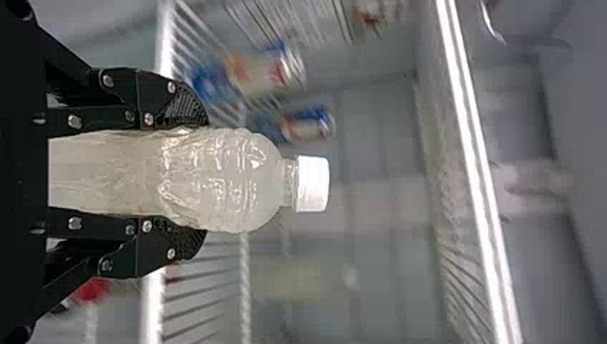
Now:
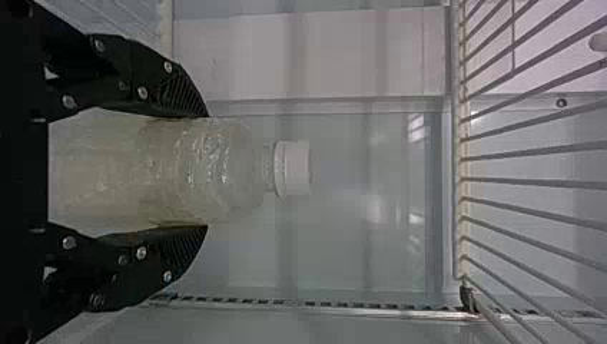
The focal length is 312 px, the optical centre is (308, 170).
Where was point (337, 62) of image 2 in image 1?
[371, 207]
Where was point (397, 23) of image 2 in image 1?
[400, 185]
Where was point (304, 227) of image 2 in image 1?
[363, 298]
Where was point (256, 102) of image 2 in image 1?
[331, 230]
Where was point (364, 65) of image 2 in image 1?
[386, 207]
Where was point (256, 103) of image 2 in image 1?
[331, 231]
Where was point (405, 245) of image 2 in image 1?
[422, 308]
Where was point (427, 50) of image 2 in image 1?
[418, 198]
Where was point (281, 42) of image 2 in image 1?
[341, 198]
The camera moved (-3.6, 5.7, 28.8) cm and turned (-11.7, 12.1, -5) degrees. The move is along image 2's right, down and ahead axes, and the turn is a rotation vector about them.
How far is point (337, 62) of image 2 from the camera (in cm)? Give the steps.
In image 1: (371, 207)
Lens distortion: small
Corrected for the turn = (371, 207) rotated by (11.7, -12.1, 5) degrees = (303, 145)
Shift in y = 145 − 62 = 83 px
Pixels from centre = 145 − 170 = -25 px
Depth = (focal length × move down − pixels from centre × move ahead) / shift = (312 × 5.7 − (-25) × 28.8) / 83 = (1778.4 − (-720)) / 83 = 2498.4 / 83 = 30.1 cm
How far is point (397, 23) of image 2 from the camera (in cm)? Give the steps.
In image 1: (400, 185)
Lens distortion: small
Corrected for the turn = (400, 185) rotated by (11.7, -12.1, 5) degrees = (333, 126)
Shift in y = 126 − 23 = 103 px
Pixels from centre = 126 − 170 = -44 px
Depth = (focal length × move down − pixels from centre × move ahead) / shift = (312 × 5.7 − (-44) × 28.8) / 103 = (1778.4 − (-1267.2)) / 103 = 3045.6 / 103 = 29.6 cm
